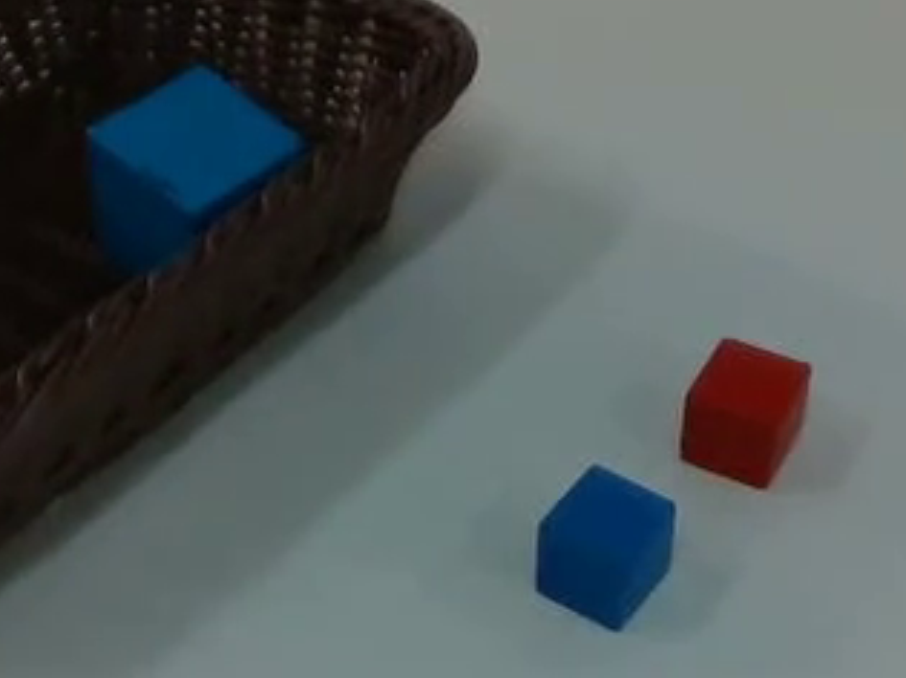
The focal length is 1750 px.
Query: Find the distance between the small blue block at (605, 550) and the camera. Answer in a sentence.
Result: From the lens, the small blue block at (605, 550) is about 48.2 cm away.
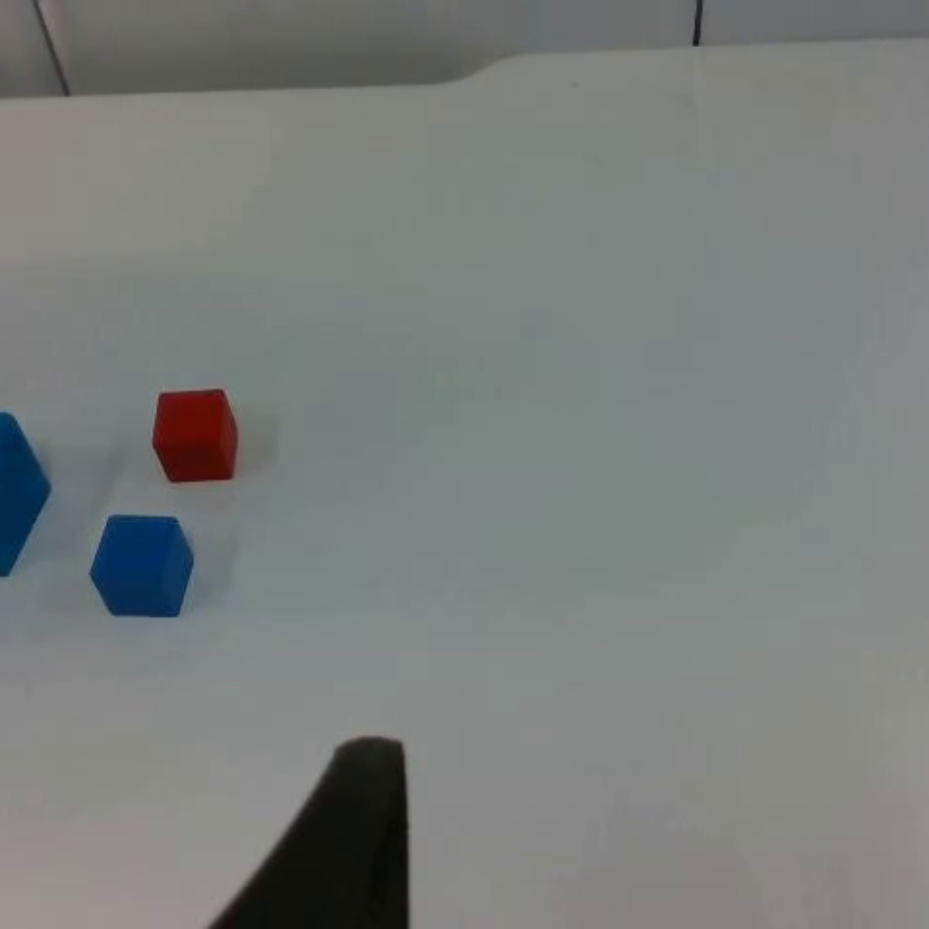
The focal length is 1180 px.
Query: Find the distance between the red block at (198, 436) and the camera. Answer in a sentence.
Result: From the lens, the red block at (198, 436) is about 50.4 cm away.
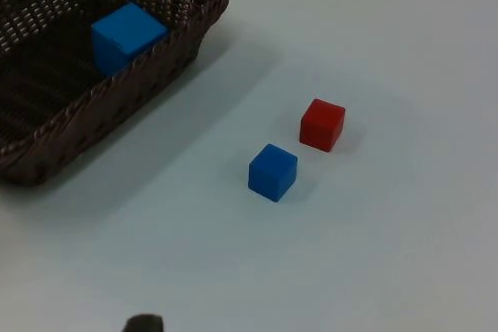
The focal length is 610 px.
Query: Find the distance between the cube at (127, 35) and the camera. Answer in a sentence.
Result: From the lens, the cube at (127, 35) is about 54.0 cm away.
